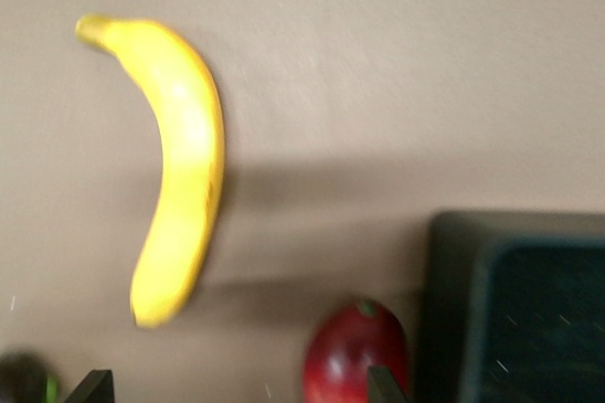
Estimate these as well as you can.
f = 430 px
Does a band rising from the image's bottom edge touch the small dark purple fruit @ (x=9, y=390) before it touches the banana?
yes
Moving leftward in the image from the small dark purple fruit @ (x=9, y=390), is the gripper heading toward or away from the banana?
away from
To shrink the gap between the small dark purple fruit @ (x=9, y=390) and the banana, which way in the picture should the small dark purple fruit @ (x=9, y=390) be slid, left or right?
right
